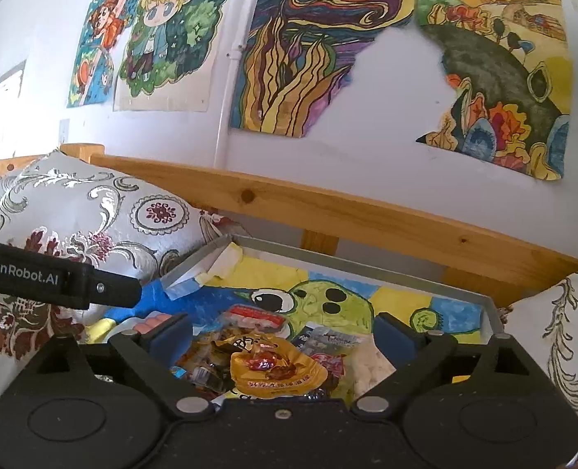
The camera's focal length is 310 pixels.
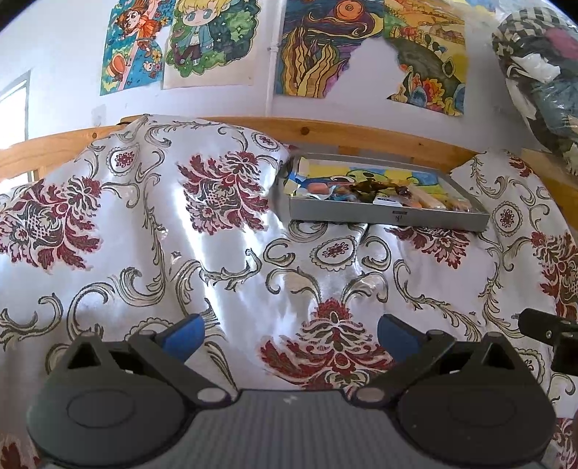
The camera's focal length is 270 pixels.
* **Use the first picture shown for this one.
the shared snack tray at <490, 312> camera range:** 11.5 inches.
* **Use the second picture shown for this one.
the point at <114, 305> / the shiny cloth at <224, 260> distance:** 5.6 inches.
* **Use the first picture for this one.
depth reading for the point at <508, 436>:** 1.5 inches.
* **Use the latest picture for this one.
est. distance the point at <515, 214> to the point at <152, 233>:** 22.7 inches.
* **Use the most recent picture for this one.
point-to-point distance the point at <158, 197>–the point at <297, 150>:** 15.0 inches.
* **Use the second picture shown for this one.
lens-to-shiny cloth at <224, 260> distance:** 12.5 inches.
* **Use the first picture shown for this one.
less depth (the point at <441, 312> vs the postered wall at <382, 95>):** The point at <441, 312>.
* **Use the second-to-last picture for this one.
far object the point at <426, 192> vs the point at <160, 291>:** The point at <426, 192>.
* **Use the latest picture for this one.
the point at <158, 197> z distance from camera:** 12.3 inches.
